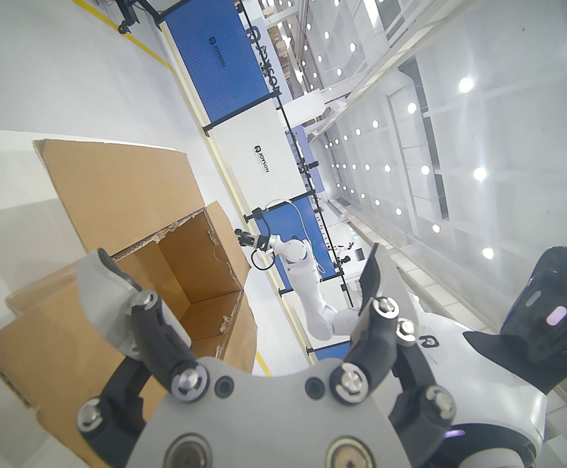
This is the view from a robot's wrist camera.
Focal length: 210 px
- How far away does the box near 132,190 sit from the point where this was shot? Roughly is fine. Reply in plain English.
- In camera coordinates, the box near 132,190 has a depth of 26 centimeters.
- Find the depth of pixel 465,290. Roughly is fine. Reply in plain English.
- From where the picture was taken, pixel 465,290 is about 504 centimeters away.
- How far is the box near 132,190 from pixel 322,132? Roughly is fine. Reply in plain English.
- The estimated distance from pixel 322,132 to the box near 132,190 is 847 centimeters.
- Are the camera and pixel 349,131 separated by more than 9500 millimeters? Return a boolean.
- False
